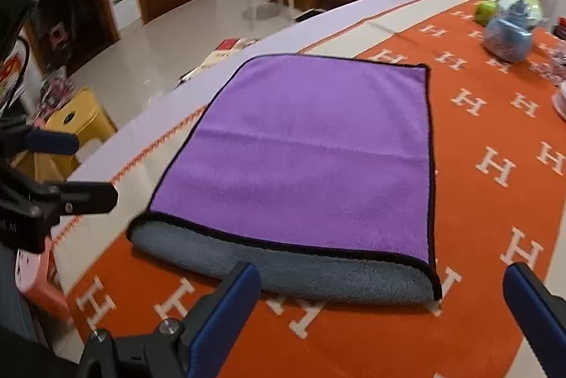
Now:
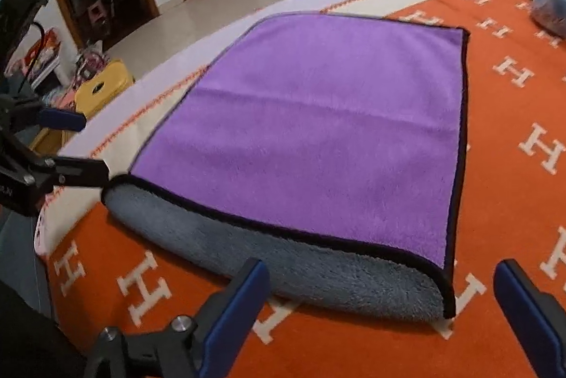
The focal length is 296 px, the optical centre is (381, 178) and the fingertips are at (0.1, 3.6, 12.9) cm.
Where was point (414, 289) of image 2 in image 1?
[411, 281]
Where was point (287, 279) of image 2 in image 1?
[317, 285]
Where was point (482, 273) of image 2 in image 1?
[457, 266]
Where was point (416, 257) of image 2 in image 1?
[409, 257]
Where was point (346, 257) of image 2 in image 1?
[359, 263]
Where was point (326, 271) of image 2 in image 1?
[346, 275]
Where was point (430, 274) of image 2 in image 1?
[422, 269]
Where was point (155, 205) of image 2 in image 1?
[189, 238]
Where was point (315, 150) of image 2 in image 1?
[318, 182]
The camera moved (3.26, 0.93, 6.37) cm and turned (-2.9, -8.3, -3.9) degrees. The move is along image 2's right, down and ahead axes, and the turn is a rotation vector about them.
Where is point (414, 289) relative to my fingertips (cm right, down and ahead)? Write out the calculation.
In image 1: (411, 281)
Lens distortion: small
Corrected for the turn = (411, 281) rotated by (2.9, 8.3, 3.9) degrees = (448, 270)
Parallax in x = 448 - 414 = 34 px
Pixels from centre = 448 - 381 = 67 px
Depth = (focal length · move right - pixels from centre · move ahead) / parallax = (296 · 3.26 - 67 · 6.37) / 34 = (964.96 - 426.79) / 34 = 538.17 / 34 = 15.8 cm
Right of the camera ≈ 1.9 cm
Down from the camera ≈ 6.3 cm
Offset = (right, down, depth) - fingertips = (1.9, 6.3, 15.8) - (0.1, 3.6, 12.9) = (1.8, 2.7, 2.9) cm
Between the fingers? no
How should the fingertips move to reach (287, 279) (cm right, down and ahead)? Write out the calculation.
In image 1: (317, 285)
Lens distortion: small
Corrected for the turn = (317, 285) rotated by (2.9, 8.3, 3.9) degrees = (355, 263)
Parallax in x = 355 - 287 = 68 px
Pixels from centre = 355 - 381 = -26 px
Depth = (focal length · move right - pixels from centre · move ahead) / parallax = (296 · 3.26 - (-26) · 6.37) / 68 = (964.96 - (-165.62)) / 68 = 1130.58 / 68 = 16.6 cm
Right of the camera ≈ -5.7 cm
Down from the camera ≈ 6.2 cm
Offset = (right, down, depth) - fingertips = (-5.7, 6.2, 16.6) - (0.1, 3.6, 12.9) = (-5.8, 2.6, 3.7) cm
Between the fingers? no
